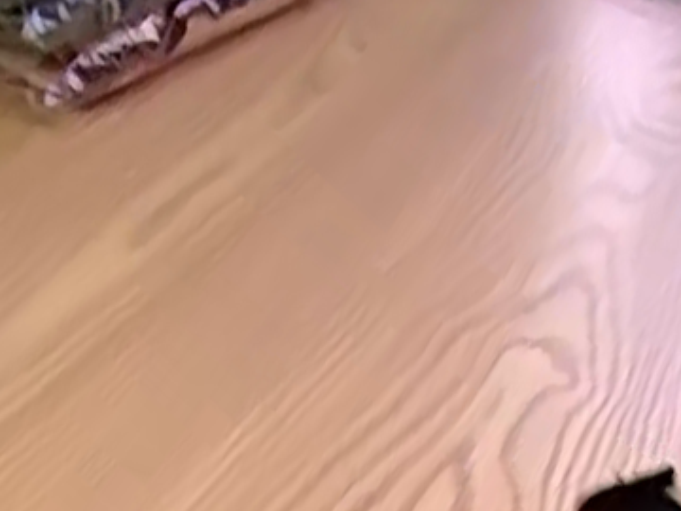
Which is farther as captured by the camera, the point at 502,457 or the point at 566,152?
the point at 566,152

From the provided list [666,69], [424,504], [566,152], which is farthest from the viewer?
[666,69]

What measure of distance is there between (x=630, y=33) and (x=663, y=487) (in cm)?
51.5

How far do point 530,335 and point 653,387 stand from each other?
0.187 feet

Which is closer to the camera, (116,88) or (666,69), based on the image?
(116,88)

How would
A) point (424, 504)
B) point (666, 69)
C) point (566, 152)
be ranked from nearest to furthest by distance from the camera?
point (424, 504), point (566, 152), point (666, 69)

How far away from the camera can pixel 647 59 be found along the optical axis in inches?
30.30

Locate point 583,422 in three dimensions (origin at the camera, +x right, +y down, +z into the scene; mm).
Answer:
(95, 66, 505)

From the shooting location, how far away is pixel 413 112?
686 mm

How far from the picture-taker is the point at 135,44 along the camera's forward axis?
27.40 inches

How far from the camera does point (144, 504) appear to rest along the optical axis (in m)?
0.53

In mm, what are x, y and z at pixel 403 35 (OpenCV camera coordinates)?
(37, -128, 750)

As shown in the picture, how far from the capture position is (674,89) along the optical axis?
2.488 ft

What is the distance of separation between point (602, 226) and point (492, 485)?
0.18 meters

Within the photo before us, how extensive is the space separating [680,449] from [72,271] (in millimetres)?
278

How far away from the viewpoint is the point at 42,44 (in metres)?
0.64

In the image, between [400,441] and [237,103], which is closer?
[400,441]

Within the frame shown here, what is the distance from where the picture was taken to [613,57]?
2.559 feet

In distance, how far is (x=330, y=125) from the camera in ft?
2.27

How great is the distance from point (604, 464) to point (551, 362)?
56 millimetres

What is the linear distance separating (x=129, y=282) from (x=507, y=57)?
26.4cm

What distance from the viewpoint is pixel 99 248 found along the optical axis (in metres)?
0.60

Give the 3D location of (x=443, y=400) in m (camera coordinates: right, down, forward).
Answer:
(0.041, 0.057, 0.514)
